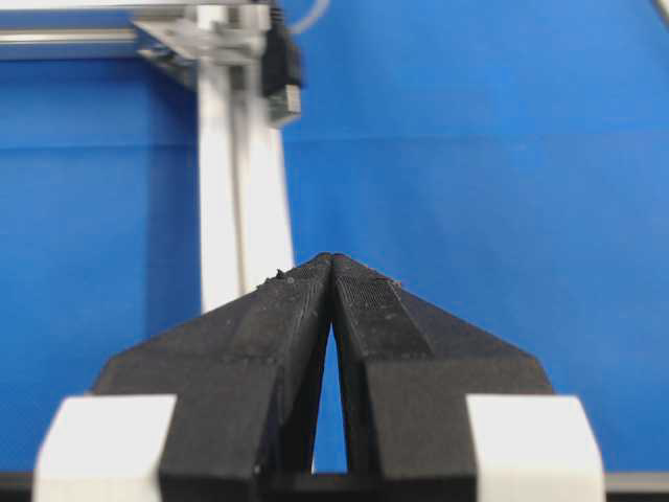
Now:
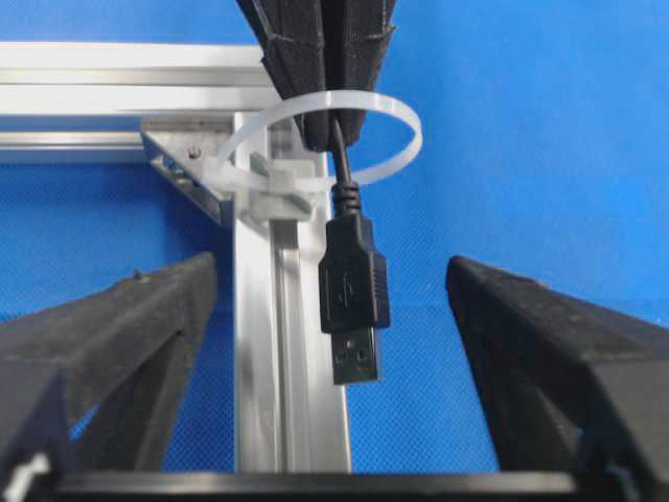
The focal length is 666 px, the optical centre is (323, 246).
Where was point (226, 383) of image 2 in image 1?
[198, 187]
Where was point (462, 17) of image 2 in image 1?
out of view
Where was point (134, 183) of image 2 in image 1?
[126, 71]
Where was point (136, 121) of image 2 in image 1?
[128, 15]
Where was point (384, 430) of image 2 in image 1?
[316, 214]
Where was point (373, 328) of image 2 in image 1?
[288, 85]
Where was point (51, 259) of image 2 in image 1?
[66, 116]
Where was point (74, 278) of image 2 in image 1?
[83, 127]
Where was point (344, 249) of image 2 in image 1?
[271, 44]
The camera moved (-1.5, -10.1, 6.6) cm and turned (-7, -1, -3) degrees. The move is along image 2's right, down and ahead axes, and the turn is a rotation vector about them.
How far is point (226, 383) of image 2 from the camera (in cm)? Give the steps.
In image 1: (198, 187)
Lens distortion: small
Without the rotation = (198, 187) rotated by (7, 1, 3) degrees = (213, 98)
Disparity in y = 98 - 383 = -285 px
Pixels from centre = 98 - 246 = -148 px
Depth = (focal length * move down - pixels from centre * move ahead) / disparity = (666 * (-10.1) - (-148) * 6.6) / (-285) = (-6726.6 - (-976.8)) / (-285) = -5749.8 / (-285) = 20.2 cm
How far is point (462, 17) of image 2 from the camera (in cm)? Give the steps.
In image 1: out of view, so can't triangulate
Depth ~ 29.1 cm
